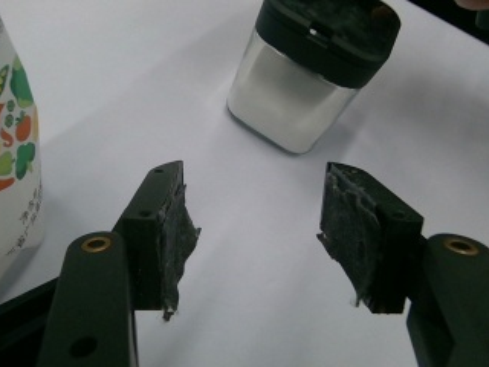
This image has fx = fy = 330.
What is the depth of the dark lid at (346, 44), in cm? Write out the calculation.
Real size ≈ 6.7 cm
Edges: (268, 44), (393, 44)
Size in the image = 393 − 268 = 125 px
Distance = focal length × real size ÷ size in the image = 330 × 6.7 ÷ 125 = 17.7 cm
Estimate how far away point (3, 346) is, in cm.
6.0
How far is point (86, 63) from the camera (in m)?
0.232
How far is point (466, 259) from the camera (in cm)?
6.6
